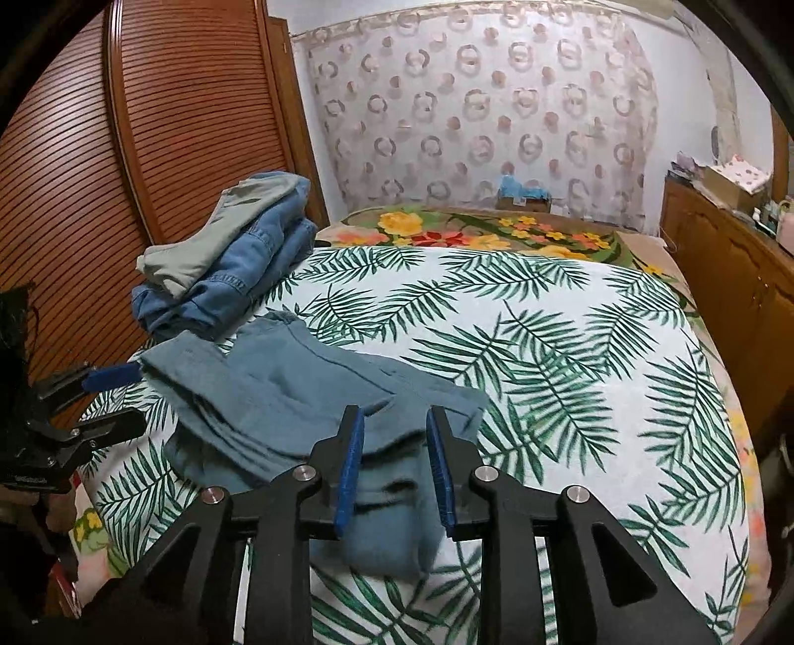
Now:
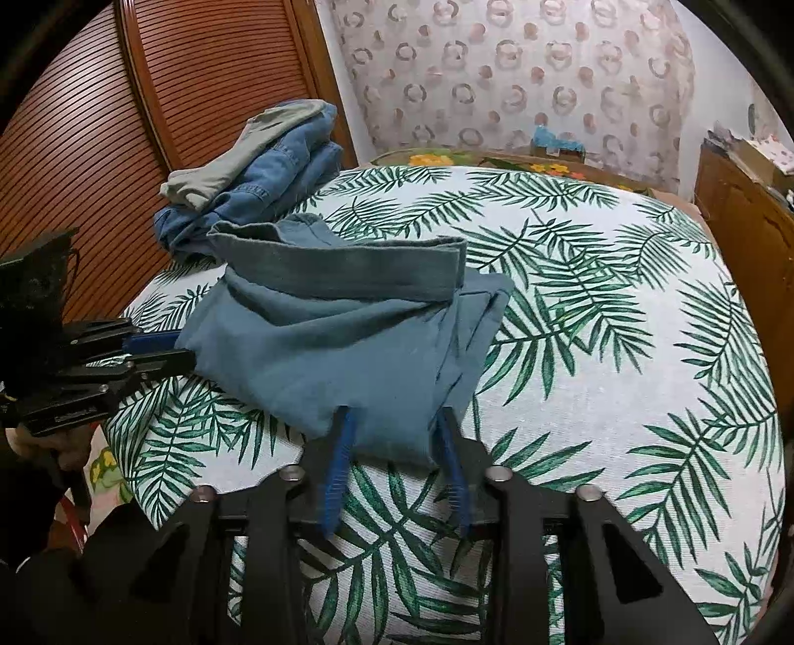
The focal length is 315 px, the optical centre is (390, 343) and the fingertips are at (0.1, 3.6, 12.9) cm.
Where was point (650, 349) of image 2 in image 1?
[614, 445]
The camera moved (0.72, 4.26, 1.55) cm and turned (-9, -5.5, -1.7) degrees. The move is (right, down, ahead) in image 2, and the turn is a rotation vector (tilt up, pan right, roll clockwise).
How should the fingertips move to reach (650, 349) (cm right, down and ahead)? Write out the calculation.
In image 1: (614, 445)
Lens distortion: too large to triangulate
Depth by eye: about 13.2 cm
Right of the camera: about 14.7 cm
Down from the camera: about 0.3 cm
Offset = (right, down, depth) - fingertips = (14.7, 0.3, 13.2) - (0.1, 3.6, 12.9) = (14.6, -3.3, 0.3) cm
Would closing now pinch that exact spot? no
